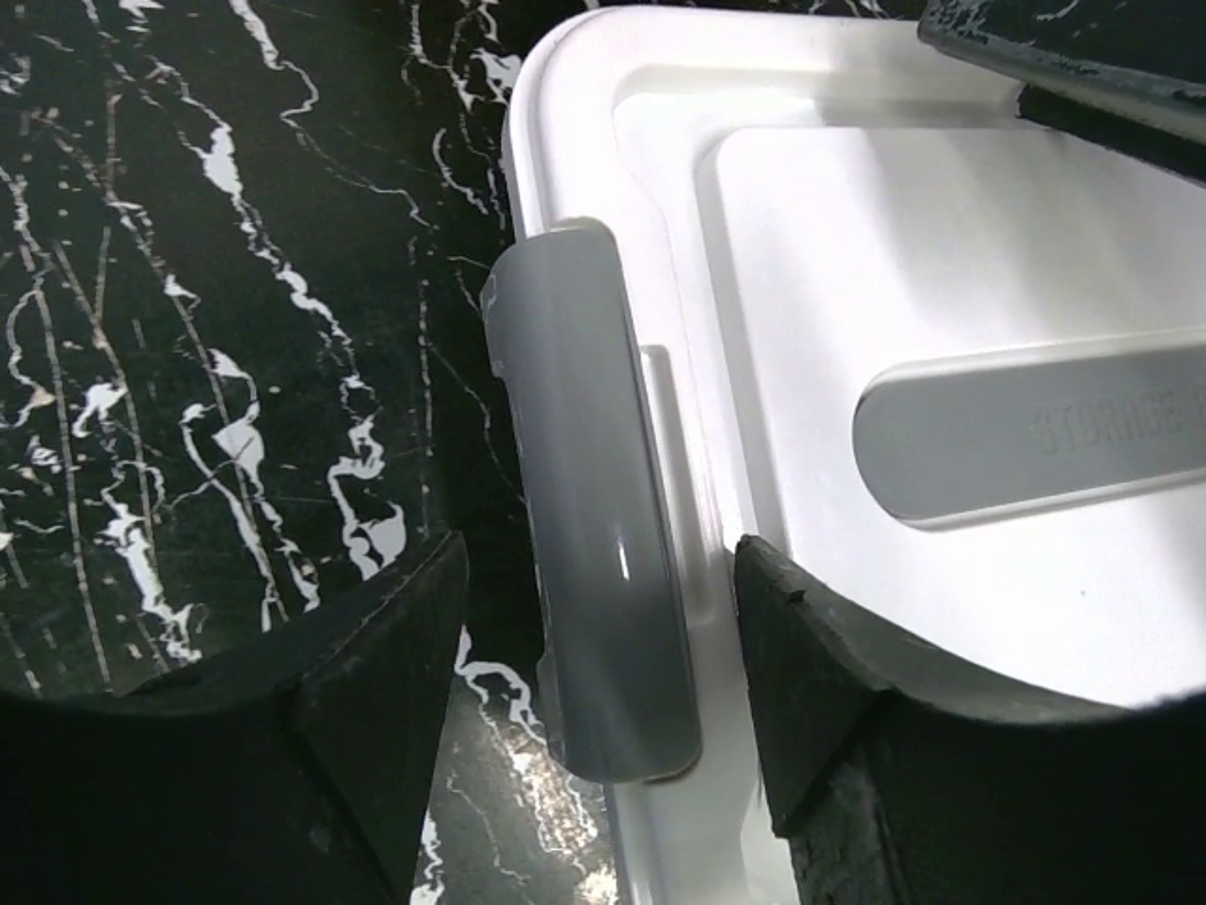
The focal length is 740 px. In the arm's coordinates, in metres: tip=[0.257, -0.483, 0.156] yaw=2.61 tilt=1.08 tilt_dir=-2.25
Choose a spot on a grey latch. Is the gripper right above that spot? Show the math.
Grey latch: at (613, 674)
Spot straight below the gripper: (596, 554)
Error right in the image ≈ -0.001 m
Error up in the image ≈ -0.022 m
Image right, in the arm's axes = (cos(yaw), sin(yaw)) = (cos(2.61), sin(2.61)) = (-0.862, 0.507)
Image up, in the arm's axes = (-sin(yaw), cos(yaw)) = (-0.507, -0.862)
Move = error right · image right + error up · image up = -0.001 · (-0.862, 0.507) + (-0.022) · (-0.507, -0.862) = (0.012, 0.018) m
New position = tip + move = (0.257, -0.483) + (0.012, 0.018) = (0.269, -0.465) m
Distance to move = √(0.012² + 0.018²) = 0.022 m
Lined up (within 0.02 m)? 0.022 ≥ 0.02, so no
